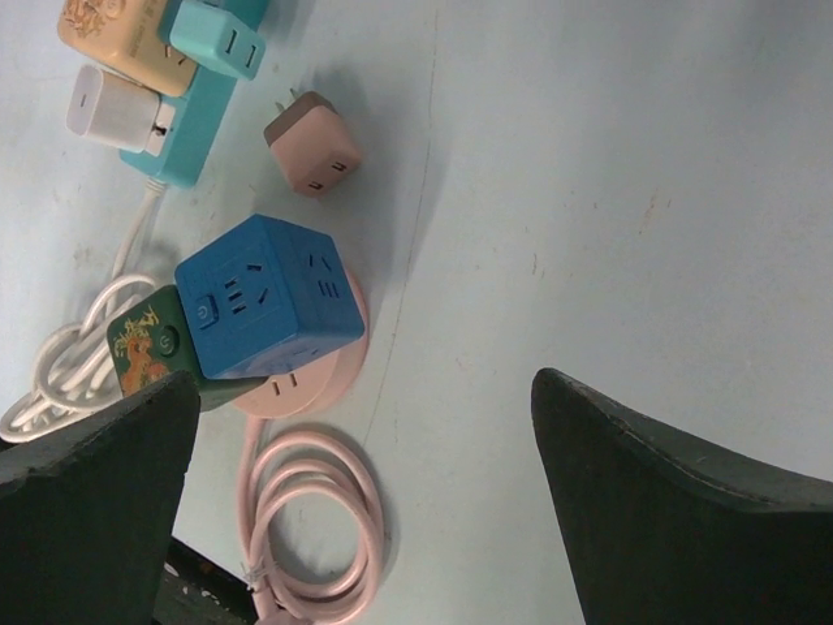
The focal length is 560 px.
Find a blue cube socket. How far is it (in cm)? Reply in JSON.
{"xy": [262, 285], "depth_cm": 24.4}
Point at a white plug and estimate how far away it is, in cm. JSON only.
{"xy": [113, 116], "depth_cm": 34.2}
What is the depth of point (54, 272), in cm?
46.3
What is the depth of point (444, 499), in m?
0.29
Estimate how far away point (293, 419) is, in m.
0.34
